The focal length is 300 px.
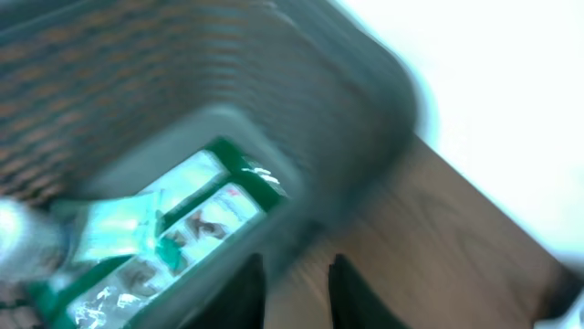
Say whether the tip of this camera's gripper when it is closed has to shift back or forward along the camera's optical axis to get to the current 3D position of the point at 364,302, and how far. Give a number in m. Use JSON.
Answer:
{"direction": "back", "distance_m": 0.032}

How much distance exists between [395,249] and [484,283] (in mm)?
157

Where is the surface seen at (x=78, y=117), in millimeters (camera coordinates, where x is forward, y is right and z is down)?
(328, -241, -53)

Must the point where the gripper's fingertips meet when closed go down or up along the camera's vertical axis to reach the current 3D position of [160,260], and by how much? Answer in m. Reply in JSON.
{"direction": "down", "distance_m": 0.086}

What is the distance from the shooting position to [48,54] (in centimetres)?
26.3

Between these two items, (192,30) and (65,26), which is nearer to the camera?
(65,26)

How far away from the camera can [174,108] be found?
43.3 centimetres

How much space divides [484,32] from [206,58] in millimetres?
372

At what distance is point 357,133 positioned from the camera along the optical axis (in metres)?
0.315

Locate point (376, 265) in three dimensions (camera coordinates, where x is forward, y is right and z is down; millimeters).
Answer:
(462, 128, 157)

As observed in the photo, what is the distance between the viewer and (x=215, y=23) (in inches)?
14.00

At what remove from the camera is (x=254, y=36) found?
1.135ft

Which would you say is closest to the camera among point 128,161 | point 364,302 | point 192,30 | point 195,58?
point 364,302

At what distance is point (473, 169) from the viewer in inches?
21.20

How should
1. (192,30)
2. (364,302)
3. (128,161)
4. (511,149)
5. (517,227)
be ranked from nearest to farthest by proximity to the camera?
1. (364,302)
2. (192,30)
3. (128,161)
4. (511,149)
5. (517,227)

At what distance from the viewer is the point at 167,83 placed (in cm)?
39.0

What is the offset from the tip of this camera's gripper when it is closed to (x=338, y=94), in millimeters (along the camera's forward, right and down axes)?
(211, 47, -106)

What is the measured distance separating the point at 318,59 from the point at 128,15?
0.636ft

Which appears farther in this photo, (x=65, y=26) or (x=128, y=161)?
(x=128, y=161)

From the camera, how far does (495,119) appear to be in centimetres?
45.1

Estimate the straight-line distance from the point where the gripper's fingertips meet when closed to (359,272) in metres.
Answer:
0.394

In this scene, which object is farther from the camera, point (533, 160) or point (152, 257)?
point (533, 160)

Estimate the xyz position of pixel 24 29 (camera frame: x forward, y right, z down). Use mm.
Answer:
(239, -220, -110)

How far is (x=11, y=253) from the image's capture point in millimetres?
277

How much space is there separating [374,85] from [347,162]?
0.354ft

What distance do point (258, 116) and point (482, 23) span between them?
0.326 meters

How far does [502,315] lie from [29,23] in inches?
26.98
